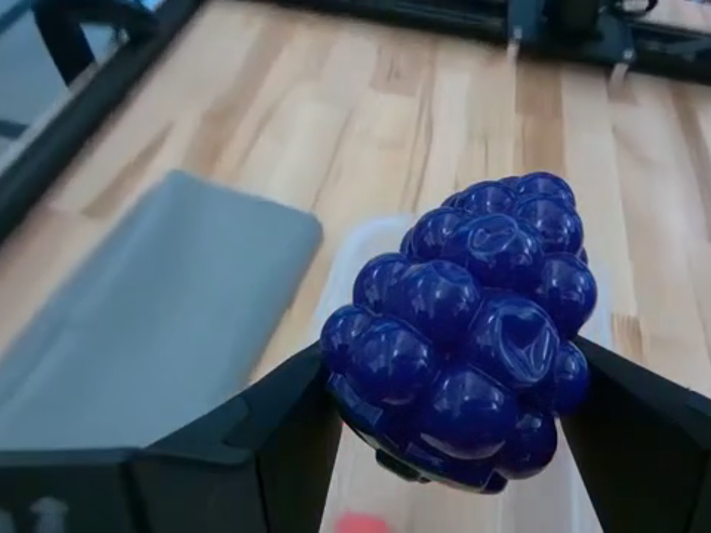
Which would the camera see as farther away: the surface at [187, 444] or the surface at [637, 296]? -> The surface at [637, 296], by depth.
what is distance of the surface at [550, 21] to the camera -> Maybe 45.3 cm.
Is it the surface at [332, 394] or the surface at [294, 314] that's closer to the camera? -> The surface at [332, 394], it seems.
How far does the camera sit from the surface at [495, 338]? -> About 7.3 cm from the camera.
